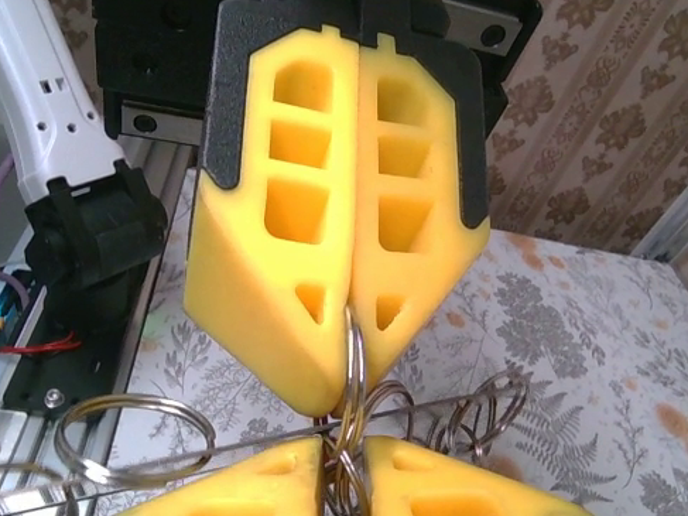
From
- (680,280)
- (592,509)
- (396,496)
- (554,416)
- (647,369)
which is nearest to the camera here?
(396,496)

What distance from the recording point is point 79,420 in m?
0.41

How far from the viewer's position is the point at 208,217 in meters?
0.08

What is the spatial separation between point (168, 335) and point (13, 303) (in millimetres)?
136

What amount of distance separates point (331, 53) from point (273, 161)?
0.03 metres

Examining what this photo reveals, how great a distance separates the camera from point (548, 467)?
0.50 meters

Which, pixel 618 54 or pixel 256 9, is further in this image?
pixel 618 54

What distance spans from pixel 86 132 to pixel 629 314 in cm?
65.2

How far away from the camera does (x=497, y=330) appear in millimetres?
610

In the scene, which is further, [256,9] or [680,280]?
[680,280]

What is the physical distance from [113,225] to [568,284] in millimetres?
562

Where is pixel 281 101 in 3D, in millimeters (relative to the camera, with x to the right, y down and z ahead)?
(-11, -28, 100)

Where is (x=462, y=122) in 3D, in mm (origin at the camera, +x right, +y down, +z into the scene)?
(22, -25, 103)

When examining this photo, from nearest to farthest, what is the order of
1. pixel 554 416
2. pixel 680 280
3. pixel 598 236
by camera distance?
1. pixel 554 416
2. pixel 680 280
3. pixel 598 236

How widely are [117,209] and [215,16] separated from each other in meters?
0.29

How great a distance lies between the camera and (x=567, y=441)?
20.68 inches

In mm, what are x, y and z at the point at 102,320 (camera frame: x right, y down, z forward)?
(-196, 50, 443)

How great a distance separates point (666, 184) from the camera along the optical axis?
2.665ft

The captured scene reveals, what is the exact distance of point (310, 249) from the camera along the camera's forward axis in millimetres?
86

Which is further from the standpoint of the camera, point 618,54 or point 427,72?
point 618,54

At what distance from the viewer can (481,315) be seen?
2.033 ft

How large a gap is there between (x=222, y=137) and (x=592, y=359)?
62.4cm

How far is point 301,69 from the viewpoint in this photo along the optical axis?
0.10 m
